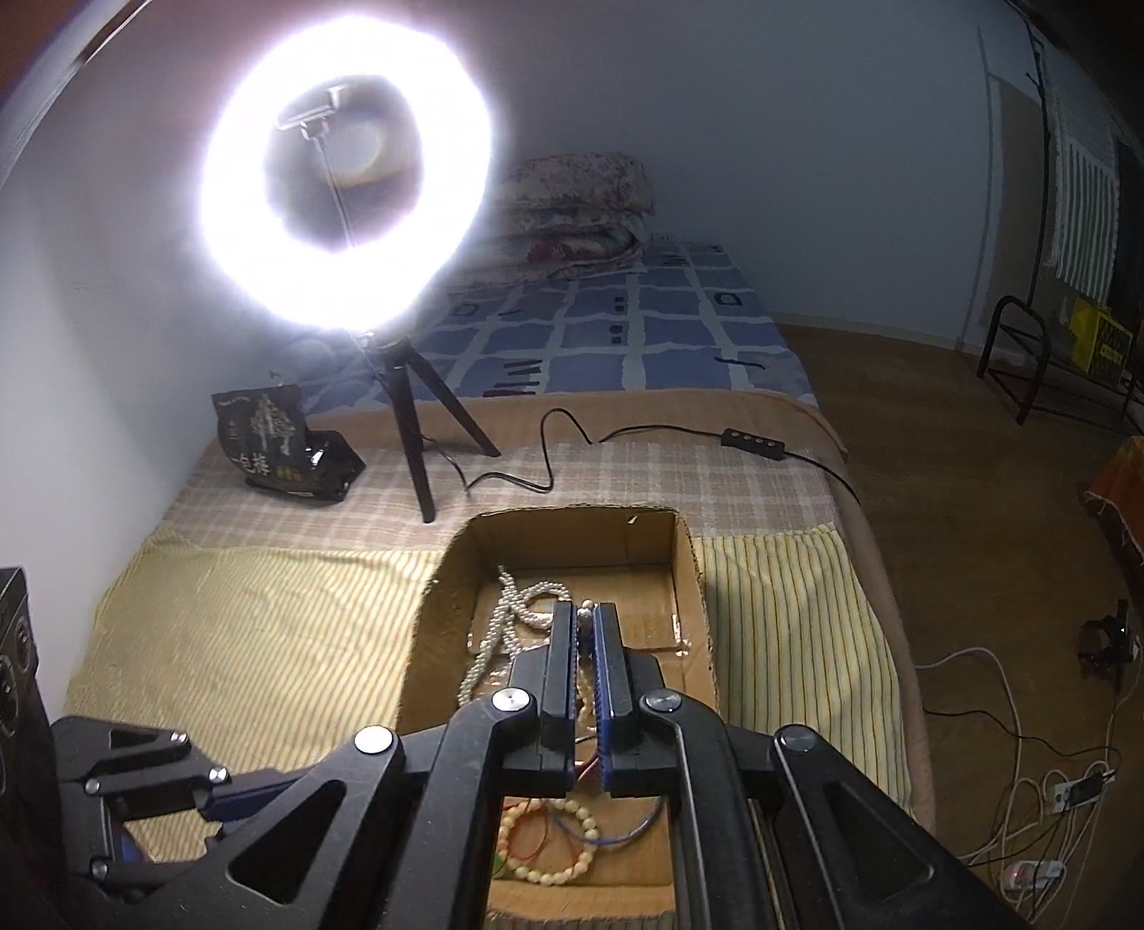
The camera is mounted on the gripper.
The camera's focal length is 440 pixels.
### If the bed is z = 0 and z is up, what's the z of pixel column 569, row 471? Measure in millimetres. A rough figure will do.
0 mm

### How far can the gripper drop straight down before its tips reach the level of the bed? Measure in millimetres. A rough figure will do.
169 mm

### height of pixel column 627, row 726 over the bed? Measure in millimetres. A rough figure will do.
198 mm

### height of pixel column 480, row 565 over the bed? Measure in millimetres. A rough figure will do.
22 mm

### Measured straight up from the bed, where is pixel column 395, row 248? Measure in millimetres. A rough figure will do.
252 mm

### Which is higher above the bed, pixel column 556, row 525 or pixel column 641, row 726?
pixel column 641, row 726

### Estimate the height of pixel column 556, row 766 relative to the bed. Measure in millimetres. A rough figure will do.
200 mm

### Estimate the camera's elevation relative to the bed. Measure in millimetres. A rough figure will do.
282 mm

